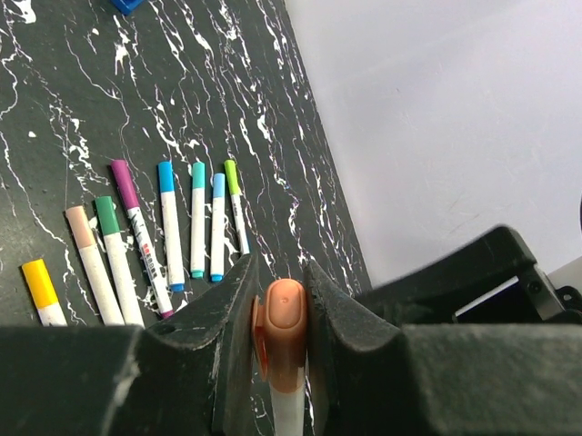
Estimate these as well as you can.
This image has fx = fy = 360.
How far should the jaws open to grab the orange cap located at x=279, y=322, in cm?
=> About 1.7 cm.
What's the as-the-crow-flies distance from the yellow cap located at x=35, y=272 to the orange cap located at x=279, y=322, in cm?
=> About 19.4 cm.
I'd like the distance from the camera to the yellow cap located at x=35, y=272. Give it in cm.
=> About 22.4 cm.
